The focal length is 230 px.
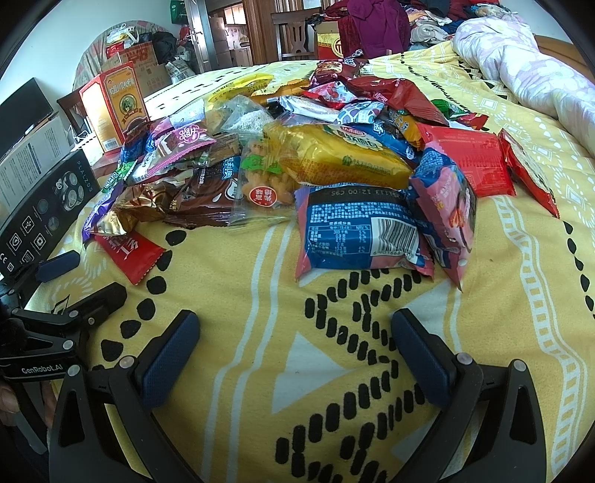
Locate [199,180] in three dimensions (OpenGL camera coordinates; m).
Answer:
(-0.071, 0.050, -0.152)

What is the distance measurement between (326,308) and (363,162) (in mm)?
85

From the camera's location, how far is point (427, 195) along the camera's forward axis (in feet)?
0.288

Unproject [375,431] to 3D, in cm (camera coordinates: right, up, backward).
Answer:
(2.9, -6.8, -6.1)

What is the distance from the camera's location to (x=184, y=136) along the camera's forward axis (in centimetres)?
14.9

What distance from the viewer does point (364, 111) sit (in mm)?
162

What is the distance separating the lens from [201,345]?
9.1 centimetres

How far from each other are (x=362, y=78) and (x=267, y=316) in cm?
24.0

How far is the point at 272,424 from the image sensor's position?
67 mm

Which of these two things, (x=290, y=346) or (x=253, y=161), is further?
(x=253, y=161)

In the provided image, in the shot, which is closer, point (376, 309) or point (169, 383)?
point (169, 383)

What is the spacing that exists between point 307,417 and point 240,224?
0.367 feet

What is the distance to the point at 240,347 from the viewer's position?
88mm

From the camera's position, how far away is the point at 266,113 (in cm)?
20.9

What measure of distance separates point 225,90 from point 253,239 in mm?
203

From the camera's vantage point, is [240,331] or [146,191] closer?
[240,331]

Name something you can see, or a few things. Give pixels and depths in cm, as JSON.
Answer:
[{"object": "yellow patterned bedspread", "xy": [231, 282], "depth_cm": 11.0}]

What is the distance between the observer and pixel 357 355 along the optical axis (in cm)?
8.3
